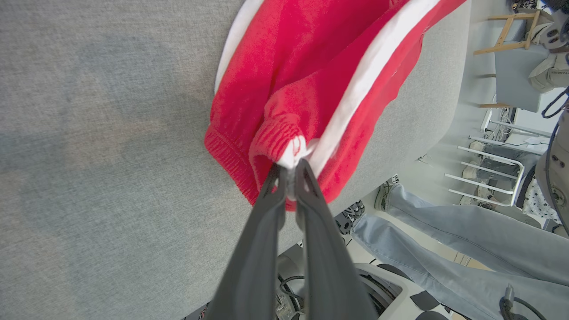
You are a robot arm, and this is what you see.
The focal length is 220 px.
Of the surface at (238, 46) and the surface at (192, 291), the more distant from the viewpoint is the surface at (192, 291).
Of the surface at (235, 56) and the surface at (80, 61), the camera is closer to the surface at (80, 61).
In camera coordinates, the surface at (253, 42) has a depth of 0.166 metres.
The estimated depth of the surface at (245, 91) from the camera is 0.170 metres.
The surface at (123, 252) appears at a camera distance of 0.165 metres.
